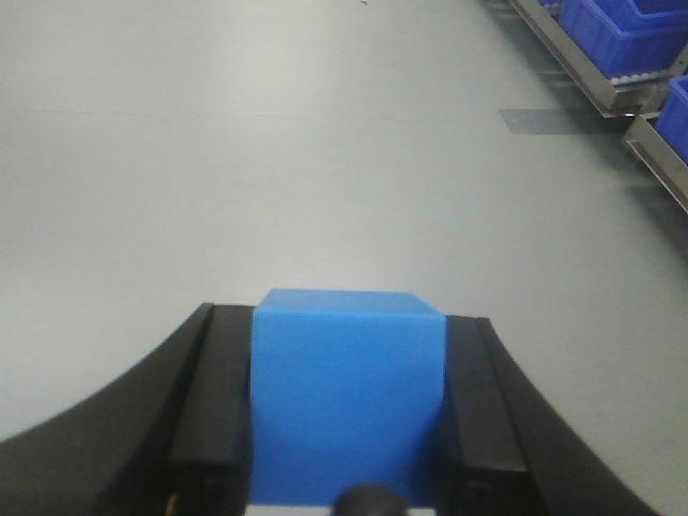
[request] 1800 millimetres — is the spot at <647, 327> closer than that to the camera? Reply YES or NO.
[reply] YES
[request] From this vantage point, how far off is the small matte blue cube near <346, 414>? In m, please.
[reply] Approximately 0.094 metres.
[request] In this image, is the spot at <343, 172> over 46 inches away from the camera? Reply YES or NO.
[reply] YES
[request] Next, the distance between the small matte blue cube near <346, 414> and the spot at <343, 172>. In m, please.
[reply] Estimated: 1.502 metres.
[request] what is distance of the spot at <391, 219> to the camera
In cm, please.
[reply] About 148.9 centimetres.
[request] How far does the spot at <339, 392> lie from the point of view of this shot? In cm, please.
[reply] That's 9.3 centimetres.
